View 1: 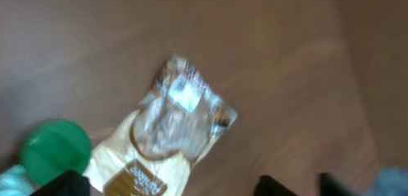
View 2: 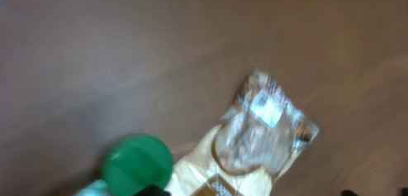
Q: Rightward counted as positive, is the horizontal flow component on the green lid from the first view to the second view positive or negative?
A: Positive
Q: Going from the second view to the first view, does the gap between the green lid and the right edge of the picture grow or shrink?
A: Grow
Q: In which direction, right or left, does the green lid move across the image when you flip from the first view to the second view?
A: Right
